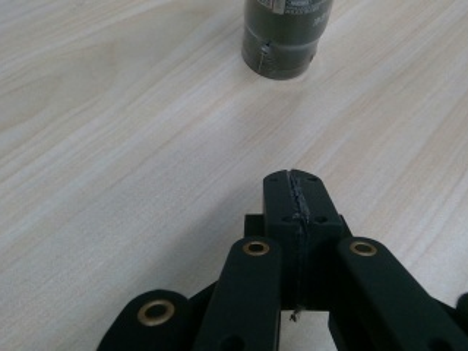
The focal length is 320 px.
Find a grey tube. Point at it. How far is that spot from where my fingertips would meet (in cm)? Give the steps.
Where the fingertips would meet: pixel (290, 193), depth: about 11.2 cm
Grey tube: pixel (287, 34), depth: about 13.4 cm
Ahead = object depth - fingertip depth = 13.4 - 11.2 = 2.2 cm
Right of the fingertips: about 0.1 cm
Down from the fingertips: about -6.6 cm
Distance = sqrt(ahead^2 + right^2 + down^2) = sqrt(2.2^2 + 0.1^2 + (-6.6)^2) = 7.0 cm
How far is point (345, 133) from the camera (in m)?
0.153
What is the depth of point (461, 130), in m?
0.162
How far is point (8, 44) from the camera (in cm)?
15.0
